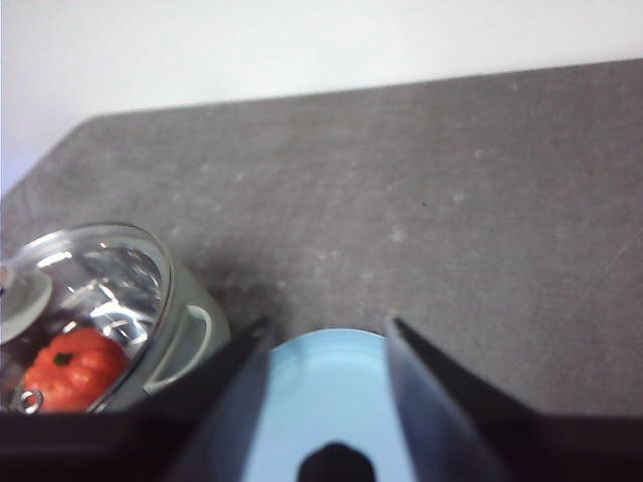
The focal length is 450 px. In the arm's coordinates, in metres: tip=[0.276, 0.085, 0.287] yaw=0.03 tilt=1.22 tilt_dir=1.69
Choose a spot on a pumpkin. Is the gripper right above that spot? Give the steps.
Pumpkin: pixel (73, 371)
Where the gripper would land: below the image
Error right in the image ≈ -0.252 m
Error up in the image ≈ 0.120 m
Image right, in the arm's axes = (cos(yaw), sin(yaw)) = (cos(0.03), sin(0.03)) = (1.000, 0.030)
Image up, in the arm's axes = (-sin(yaw), cos(yaw)) = (-0.030, 1.000)
Move = error right × image right + error up × image up = -0.252 × (1.000, 0.030) + 0.120 × (-0.030, 1.000) = (-0.256, 0.112) m
Goal = tip + move = (0.276, 0.085) + (-0.256, 0.112) = (0.020, 0.197) m
Length of the move = √((-0.256)² + 0.112²) = 0.279 m
Lined up (within 0.02 m)? 0.279 ≥ 0.02, so no
